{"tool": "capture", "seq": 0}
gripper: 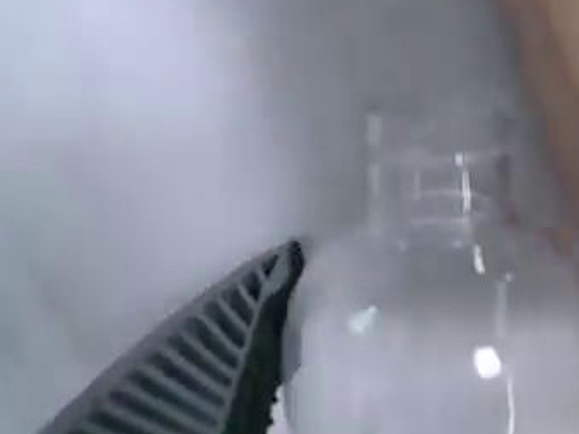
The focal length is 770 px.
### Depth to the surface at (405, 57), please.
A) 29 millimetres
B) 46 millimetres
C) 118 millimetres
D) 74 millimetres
C) 118 millimetres

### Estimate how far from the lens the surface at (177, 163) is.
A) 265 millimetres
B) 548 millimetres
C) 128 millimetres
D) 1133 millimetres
C) 128 millimetres

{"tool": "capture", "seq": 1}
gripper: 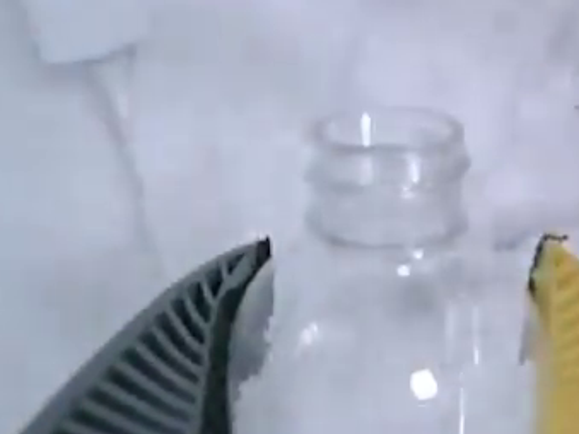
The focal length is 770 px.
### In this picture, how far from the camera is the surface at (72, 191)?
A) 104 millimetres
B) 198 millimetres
B) 198 millimetres

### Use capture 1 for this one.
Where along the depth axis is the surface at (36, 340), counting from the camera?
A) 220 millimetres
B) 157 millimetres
A) 220 millimetres

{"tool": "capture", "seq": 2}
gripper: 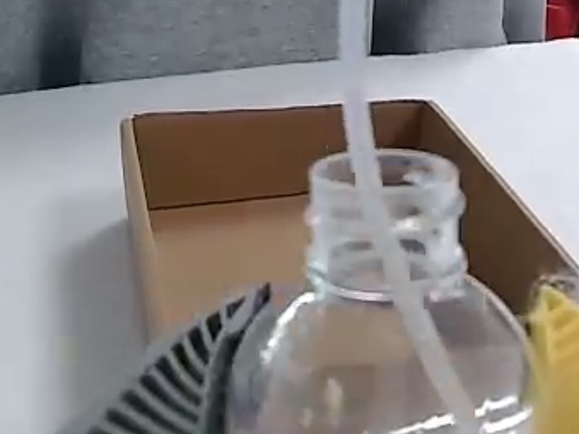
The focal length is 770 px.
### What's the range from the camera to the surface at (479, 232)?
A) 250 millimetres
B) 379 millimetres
B) 379 millimetres

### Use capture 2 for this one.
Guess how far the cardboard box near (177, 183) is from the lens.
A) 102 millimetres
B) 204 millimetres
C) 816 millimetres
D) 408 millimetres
D) 408 millimetres

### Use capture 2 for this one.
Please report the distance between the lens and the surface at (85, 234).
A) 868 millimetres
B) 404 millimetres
B) 404 millimetres

